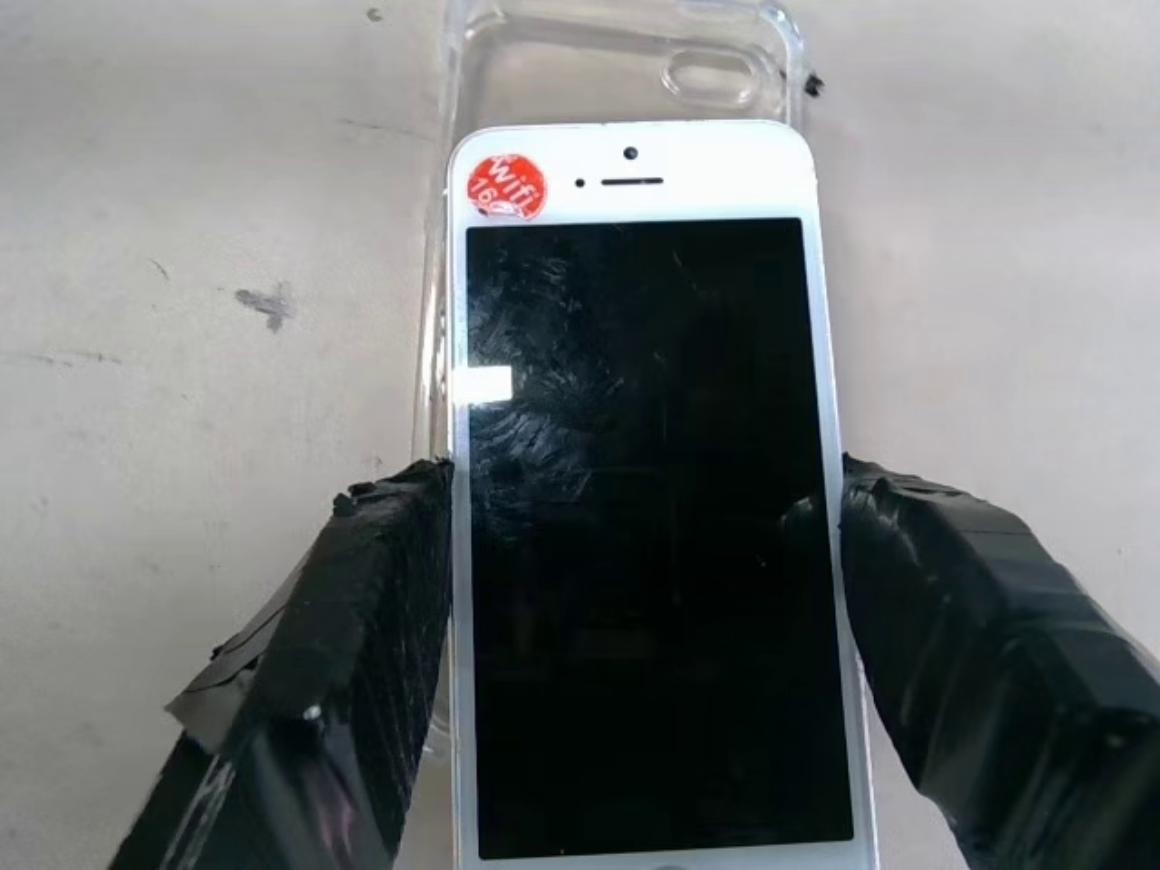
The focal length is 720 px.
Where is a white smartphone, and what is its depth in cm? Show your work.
Location: (658, 687)
Edges: (454, 504), (840, 493)
Size in pixels = sqrt((840 - 454)**2 + (504 - 493)**2) = 386 px
True size ~ 5.2 cm
Depth = focal length * true size / size in pixels = 720 * 5.2 / 386 = 9.7 cm
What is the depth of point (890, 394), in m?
0.119
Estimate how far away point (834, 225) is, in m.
0.122
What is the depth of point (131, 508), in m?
0.106
